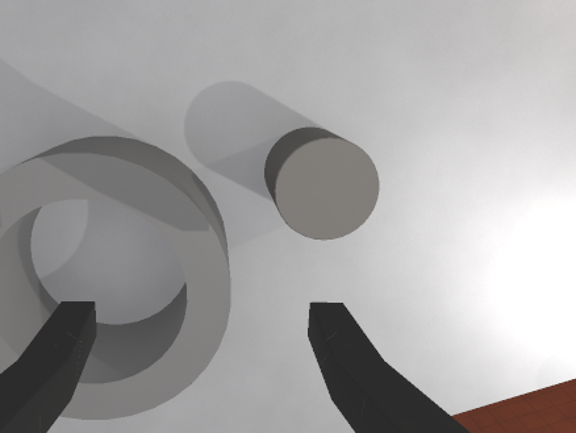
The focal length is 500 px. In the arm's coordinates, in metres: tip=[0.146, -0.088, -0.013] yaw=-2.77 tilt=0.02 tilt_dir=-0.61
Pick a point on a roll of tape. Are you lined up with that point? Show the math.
Roll of tape: pixel (19, 303)
Spot straight below the gripper: (204, 266)
Offset right in the image ~ -0.079 m
Offset up in the image ~ -0.027 m
Image right, in the arm's axes = (cos(yaw), sin(yaw)) = (cos(-2.77), sin(-2.77)) = (-0.932, -0.363)
Image up, in the arm's axes = (-sin(yaw), cos(yaw)) = (0.363, -0.932)
Move = offset right * image right + offset up * image up = -0.079 * (-0.932, -0.363) + (-0.027) * (0.363, -0.932) = (0.064, 0.054) m
New position = tip + move = (0.146, -0.088) + (0.064, 0.054) = (0.210, -0.034) m
Distance to move = sqrt(0.064**2 + 0.054**2) = 0.084 m
Lined up (within 0.02 m)? 0.084 >= 0.02, so no
